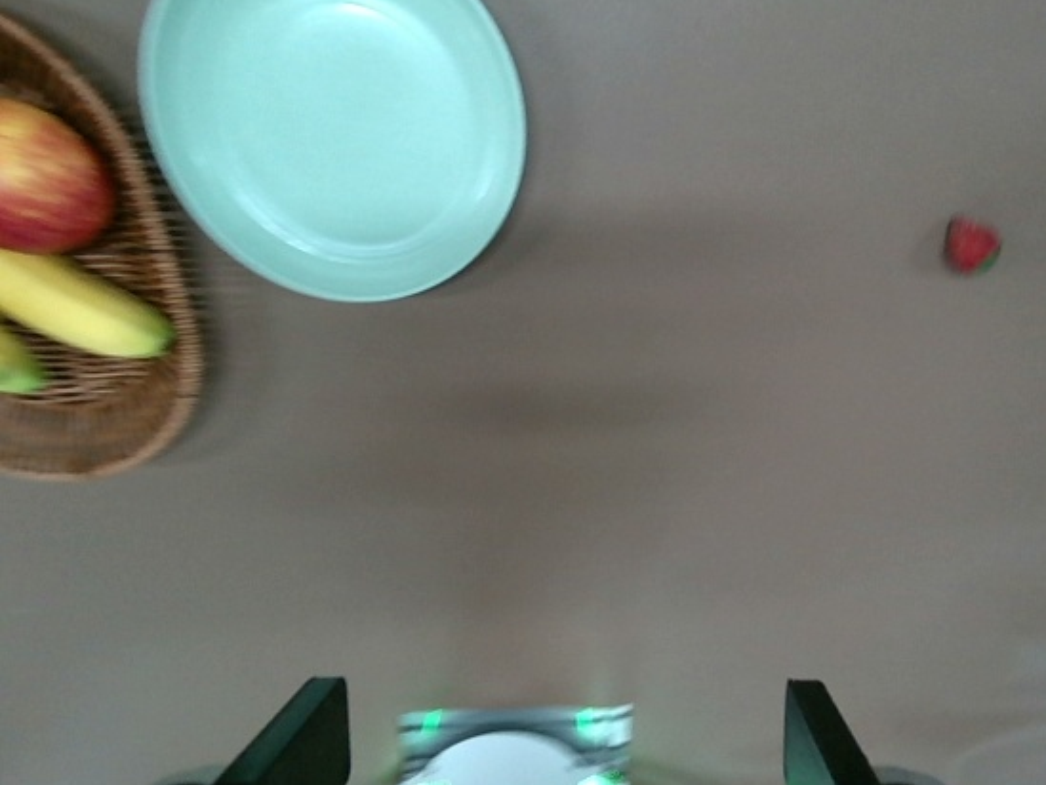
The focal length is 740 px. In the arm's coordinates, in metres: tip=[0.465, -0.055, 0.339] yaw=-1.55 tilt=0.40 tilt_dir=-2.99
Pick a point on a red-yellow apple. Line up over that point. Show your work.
Red-yellow apple: pixel (58, 187)
Spot straight below the gripper: (564, 264)
Error right in the picture ≈ -0.251 m
Error up in the picture ≈ 0.067 m
Picture right, in the arm's axes = (cos(yaw), sin(yaw)) = (cos(-1.55), sin(-1.55)) = (0.021, -1.000)
Picture up, in the arm's axes = (-sin(yaw), cos(yaw)) = (1.000, 0.021)
Move = error right * picture right + error up * picture up = -0.251 * (0.021, -1.000) + 0.067 * (1.000, 0.021) = (0.062, 0.252) m
New position = tip + move = (0.465, -0.055) + (0.062, 0.252) = (0.527, 0.197) m
Length of the move = sqrt(0.062^2 + 0.252^2) = 0.260 m
Lined up already (within 0.02 m)? 0.260 >= 0.02, so no
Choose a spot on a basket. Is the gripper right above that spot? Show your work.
Basket: pixel (107, 412)
Spot straight below the gripper: (564, 264)
Error right in the picture ≈ -0.300 m
Error up in the picture ≈ -0.081 m
Picture right, in the arm's axes = (cos(yaw), sin(yaw)) = (cos(-1.55), sin(-1.55)) = (0.021, -1.000)
Picture up, in the arm's axes = (-sin(yaw), cos(yaw)) = (1.000, 0.021)
Move = error right * picture right + error up * picture up = -0.300 * (0.021, -1.000) + (-0.081) * (1.000, 0.021) = (-0.087, 0.298) m
New position = tip + move = (0.465, -0.055) + (-0.087, 0.298) = (0.378, 0.243) m
Length of the move = sqrt((-0.087)^2 + 0.298^2) = 0.310 m
Lined up (within 0.02 m)? 0.310 >= 0.02, so no
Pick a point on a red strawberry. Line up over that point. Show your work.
Red strawberry: pixel (972, 244)
Spot straight below the gripper: (564, 264)
Error right in the picture ≈ 0.255 m
Error up in the picture ≈ 0.007 m
Picture right, in the arm's axes = (cos(yaw), sin(yaw)) = (cos(-1.55), sin(-1.55)) = (0.021, -1.000)
Picture up, in the arm's axes = (-sin(yaw), cos(yaw)) = (1.000, 0.021)
Move = error right * picture right + error up * picture up = 0.255 * (0.021, -1.000) + 0.007 * (1.000, 0.021) = (0.012, -0.255) m
New position = tip + move = (0.465, -0.055) + (0.012, -0.255) = (0.477, -0.310) m
Length of the move = sqrt(0.012^2 + (-0.255)^2) = 0.255 m
Lined up already (within 0.02 m)? 0.255 >= 0.02, so no
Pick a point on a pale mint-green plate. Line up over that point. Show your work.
Pale mint-green plate: pixel (332, 101)
Spot straight below the gripper: (564, 264)
Error right in the picture ≈ -0.124 m
Error up in the picture ≈ 0.099 m
Picture right, in the arm's axes = (cos(yaw), sin(yaw)) = (cos(-1.55), sin(-1.55)) = (0.021, -1.000)
Picture up, in the arm's axes = (-sin(yaw), cos(yaw)) = (1.000, 0.021)
Move = error right * picture right + error up * picture up = -0.124 * (0.021, -1.000) + 0.099 * (1.000, 0.021) = (0.096, 0.126) m
New position = tip + move = (0.465, -0.055) + (0.096, 0.126) = (0.561, 0.071) m
Length of the move = sqrt(0.096^2 + 0.126^2) = 0.158 m
Lined up already (within 0.02 m)? 0.158 >= 0.02, so no
